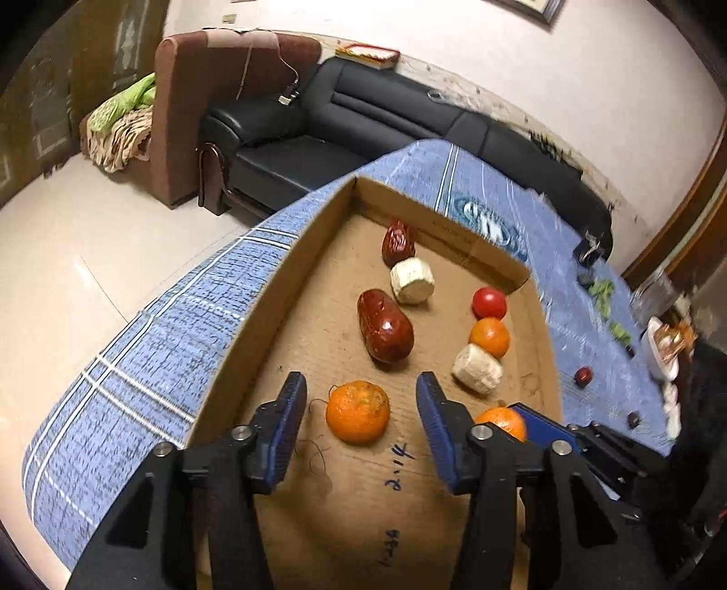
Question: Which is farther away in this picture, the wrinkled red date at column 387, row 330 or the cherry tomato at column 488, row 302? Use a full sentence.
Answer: Measured from the camera, the farther of the wrinkled red date at column 387, row 330 and the cherry tomato at column 488, row 302 is the cherry tomato.

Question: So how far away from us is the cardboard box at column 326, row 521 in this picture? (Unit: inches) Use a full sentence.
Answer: The distance between the lens and the cardboard box at column 326, row 521 is 4.1 inches.

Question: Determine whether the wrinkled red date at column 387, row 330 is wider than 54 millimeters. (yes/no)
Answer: no

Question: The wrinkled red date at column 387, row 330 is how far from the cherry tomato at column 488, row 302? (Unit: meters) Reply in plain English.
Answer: Straight-line distance, the cherry tomato at column 488, row 302 to the wrinkled red date at column 387, row 330: 0.112 meters.

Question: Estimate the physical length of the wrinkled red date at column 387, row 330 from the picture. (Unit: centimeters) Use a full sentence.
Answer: From one end to the other, the wrinkled red date at column 387, row 330 is roughly 4.5 centimeters.

